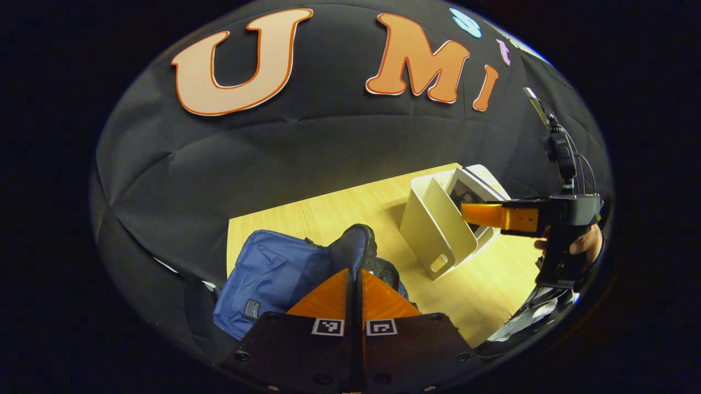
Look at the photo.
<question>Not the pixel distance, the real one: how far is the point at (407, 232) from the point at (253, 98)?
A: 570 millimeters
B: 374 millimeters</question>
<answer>A</answer>
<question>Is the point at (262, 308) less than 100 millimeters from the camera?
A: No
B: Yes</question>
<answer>A</answer>
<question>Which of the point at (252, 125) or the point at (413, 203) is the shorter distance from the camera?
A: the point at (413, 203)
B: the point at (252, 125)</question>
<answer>B</answer>
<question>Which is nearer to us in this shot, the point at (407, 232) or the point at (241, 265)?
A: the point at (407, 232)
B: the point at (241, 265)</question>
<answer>B</answer>
